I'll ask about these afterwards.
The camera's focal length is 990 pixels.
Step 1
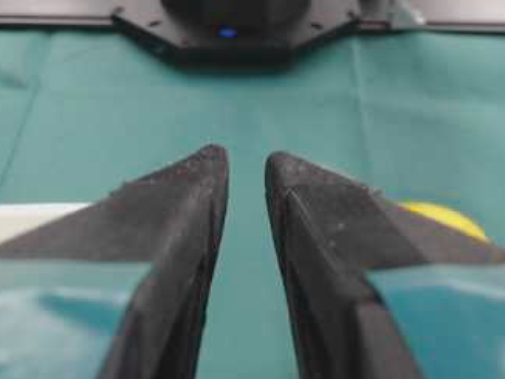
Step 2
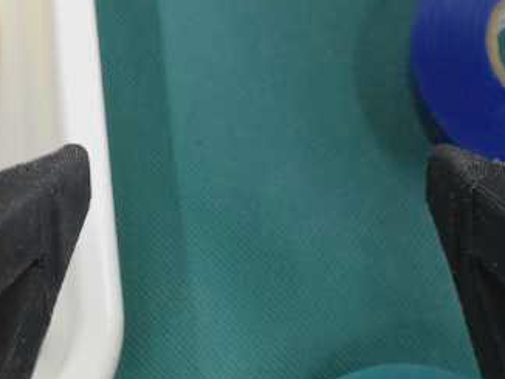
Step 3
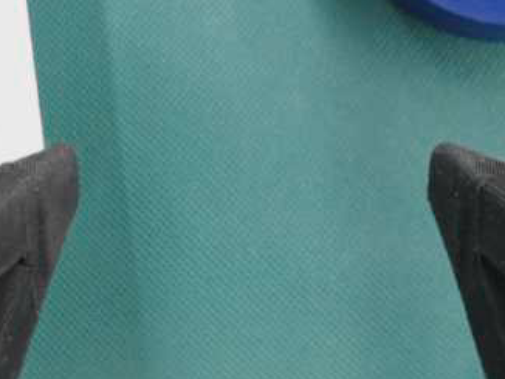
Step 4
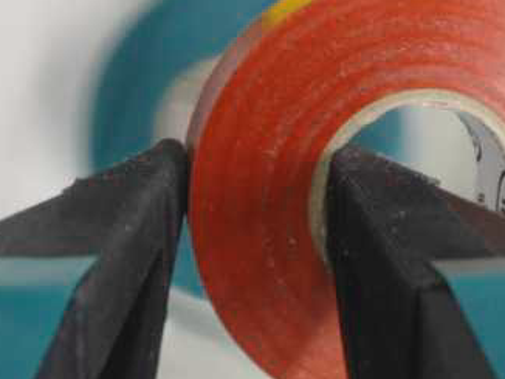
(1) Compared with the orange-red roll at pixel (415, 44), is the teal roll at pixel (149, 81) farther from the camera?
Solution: yep
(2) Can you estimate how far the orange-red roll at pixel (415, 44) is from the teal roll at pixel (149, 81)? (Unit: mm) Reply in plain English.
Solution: ~80 millimeters
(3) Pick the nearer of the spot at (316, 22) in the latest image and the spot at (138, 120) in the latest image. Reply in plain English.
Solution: The spot at (316, 22) in the latest image is in front.
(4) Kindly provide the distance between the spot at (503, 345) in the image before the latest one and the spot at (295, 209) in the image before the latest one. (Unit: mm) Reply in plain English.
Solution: Roughly 110 millimeters.
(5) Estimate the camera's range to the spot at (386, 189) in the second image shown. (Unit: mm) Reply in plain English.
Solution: About 263 millimeters from the camera.
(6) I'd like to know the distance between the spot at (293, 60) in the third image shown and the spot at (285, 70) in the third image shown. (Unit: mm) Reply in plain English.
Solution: approx 3 millimeters
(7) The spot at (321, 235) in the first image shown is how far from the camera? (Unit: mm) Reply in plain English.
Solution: Roughly 111 millimeters.
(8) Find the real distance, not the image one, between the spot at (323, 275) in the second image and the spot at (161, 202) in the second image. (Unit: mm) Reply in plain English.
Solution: Looks like 47 millimeters.
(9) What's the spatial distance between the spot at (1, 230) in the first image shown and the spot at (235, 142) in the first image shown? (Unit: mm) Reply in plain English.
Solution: roughly 208 millimeters
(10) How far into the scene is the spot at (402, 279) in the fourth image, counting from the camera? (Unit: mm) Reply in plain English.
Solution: I'd estimate 96 millimeters.
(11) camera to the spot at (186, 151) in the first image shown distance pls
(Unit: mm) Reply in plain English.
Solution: It's roughly 689 millimeters from the lens.
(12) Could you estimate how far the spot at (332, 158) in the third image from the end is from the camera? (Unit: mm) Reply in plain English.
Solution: Maybe 266 millimeters.
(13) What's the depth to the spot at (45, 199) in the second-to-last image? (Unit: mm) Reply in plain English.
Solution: Close to 153 millimeters.
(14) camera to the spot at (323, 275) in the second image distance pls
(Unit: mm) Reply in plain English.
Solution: I'd estimate 258 millimeters.
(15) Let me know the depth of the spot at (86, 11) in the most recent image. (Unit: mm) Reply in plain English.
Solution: That's 223 millimeters.
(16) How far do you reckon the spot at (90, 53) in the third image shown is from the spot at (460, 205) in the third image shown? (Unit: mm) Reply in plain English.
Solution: My estimate is 127 millimeters.
